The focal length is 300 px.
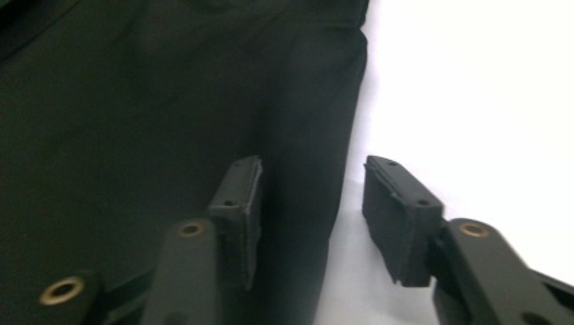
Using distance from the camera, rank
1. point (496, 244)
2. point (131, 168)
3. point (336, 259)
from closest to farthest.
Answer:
point (496, 244)
point (336, 259)
point (131, 168)

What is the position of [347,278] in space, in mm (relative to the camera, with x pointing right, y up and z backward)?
(23, -44, -112)

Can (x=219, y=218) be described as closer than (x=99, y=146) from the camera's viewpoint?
Yes

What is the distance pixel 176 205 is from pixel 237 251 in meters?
0.07

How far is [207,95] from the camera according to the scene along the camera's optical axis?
0.16 meters

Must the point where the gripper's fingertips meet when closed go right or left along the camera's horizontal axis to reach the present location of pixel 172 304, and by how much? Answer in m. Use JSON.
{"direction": "left", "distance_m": 0.029}

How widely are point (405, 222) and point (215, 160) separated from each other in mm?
95

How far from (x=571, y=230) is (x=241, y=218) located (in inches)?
5.52

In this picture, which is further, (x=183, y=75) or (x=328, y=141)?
(x=183, y=75)

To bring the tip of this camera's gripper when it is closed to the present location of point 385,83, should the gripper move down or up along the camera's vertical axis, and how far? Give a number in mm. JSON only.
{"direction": "up", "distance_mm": 50}

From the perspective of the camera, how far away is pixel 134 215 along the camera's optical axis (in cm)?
13.1

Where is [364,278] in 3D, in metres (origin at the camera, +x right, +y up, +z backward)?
(0.034, -0.050, -0.126)

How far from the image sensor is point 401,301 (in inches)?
4.77

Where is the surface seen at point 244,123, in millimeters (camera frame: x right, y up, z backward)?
(-21, 19, -148)

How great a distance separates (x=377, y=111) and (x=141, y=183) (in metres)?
0.12

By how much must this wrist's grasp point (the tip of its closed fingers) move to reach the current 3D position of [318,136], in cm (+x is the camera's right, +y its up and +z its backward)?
(0.5, 1.8, -1.7)

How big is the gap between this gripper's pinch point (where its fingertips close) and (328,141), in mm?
23

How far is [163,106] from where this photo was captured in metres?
0.16

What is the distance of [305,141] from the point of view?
12.9 centimetres

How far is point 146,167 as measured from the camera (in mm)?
145

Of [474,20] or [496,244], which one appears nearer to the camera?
[496,244]

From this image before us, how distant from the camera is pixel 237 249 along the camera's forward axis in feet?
0.24

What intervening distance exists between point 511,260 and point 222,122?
5.03 inches

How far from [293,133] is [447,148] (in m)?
0.08

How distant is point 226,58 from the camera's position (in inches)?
6.63

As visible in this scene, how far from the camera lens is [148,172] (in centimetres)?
14.3

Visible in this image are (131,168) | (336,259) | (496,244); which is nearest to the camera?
(496,244)
